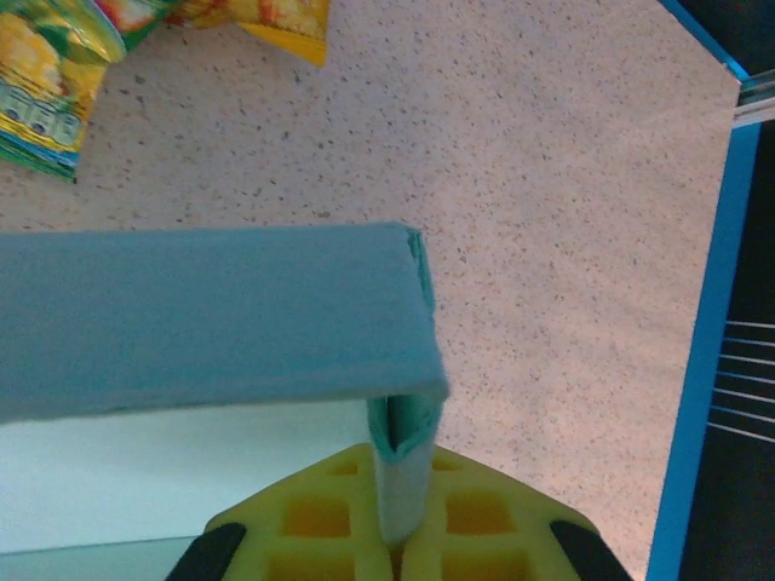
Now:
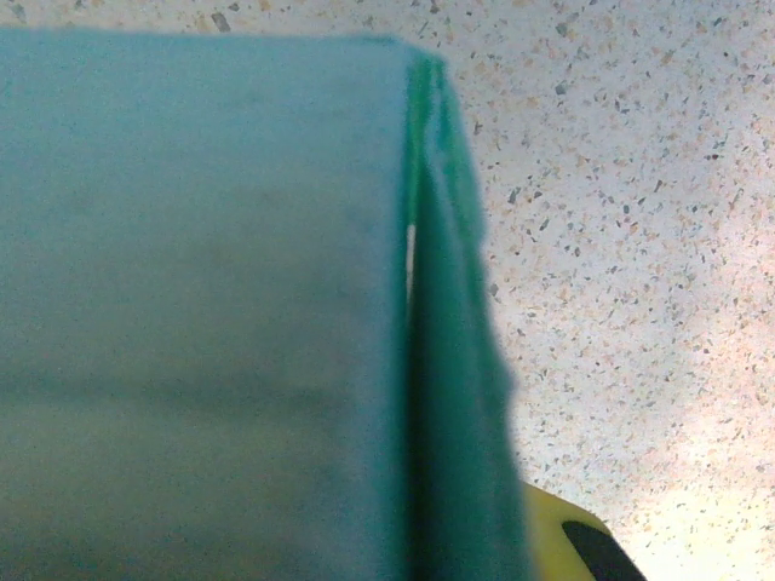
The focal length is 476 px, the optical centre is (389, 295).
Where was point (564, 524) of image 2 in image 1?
on the gripper
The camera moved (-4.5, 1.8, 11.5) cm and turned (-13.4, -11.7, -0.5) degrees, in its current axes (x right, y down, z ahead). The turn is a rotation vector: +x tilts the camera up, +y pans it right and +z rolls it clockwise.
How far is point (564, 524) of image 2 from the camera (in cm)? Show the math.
Match in image 1: it moves with the camera, so can't triangulate
Depth: about 6.2 cm
